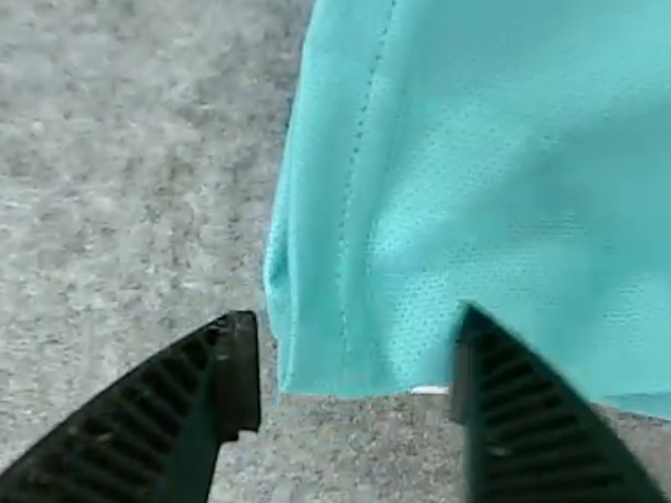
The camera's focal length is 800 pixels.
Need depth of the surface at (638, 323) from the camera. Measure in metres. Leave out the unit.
0.149
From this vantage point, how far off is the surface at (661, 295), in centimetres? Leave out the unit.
14.8
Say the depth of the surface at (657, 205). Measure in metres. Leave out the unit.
0.142
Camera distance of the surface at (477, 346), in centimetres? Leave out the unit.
11.8
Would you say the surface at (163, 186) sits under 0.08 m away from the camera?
no
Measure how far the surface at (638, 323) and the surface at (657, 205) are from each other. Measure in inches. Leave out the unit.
0.9
